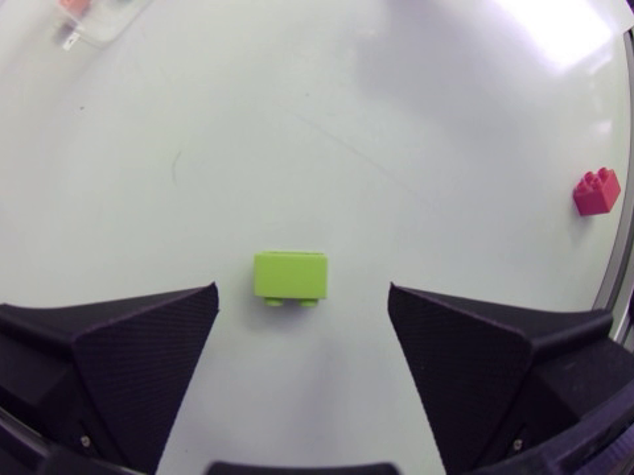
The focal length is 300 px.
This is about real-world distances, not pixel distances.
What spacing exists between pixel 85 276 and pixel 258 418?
0.145 metres

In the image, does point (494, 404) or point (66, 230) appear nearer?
point (494, 404)

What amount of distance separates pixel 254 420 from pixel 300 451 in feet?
0.126

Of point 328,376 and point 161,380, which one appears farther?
point 328,376

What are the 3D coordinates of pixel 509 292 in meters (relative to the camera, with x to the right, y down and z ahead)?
(0.124, 0.037, 0.163)

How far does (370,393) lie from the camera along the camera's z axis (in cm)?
16.0

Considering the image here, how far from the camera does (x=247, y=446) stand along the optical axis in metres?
0.157

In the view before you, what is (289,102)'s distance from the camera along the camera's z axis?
16.0 centimetres

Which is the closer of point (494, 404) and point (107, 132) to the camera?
point (494, 404)

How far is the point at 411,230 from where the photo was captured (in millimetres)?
161

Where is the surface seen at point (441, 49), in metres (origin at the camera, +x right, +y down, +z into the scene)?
(0.088, -0.127, 0.164)

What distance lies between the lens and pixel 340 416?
0.159m

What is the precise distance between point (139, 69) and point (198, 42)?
4.7 centimetres

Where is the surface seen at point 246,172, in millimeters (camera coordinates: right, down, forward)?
(-39, -36, 159)

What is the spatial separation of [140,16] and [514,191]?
306 mm

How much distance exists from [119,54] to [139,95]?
51 millimetres

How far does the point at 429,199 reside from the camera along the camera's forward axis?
16.2cm

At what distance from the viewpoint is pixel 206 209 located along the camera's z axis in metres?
0.158

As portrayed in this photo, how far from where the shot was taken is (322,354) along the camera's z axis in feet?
0.522

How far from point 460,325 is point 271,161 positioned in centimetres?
12.8

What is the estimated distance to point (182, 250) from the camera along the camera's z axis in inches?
6.21
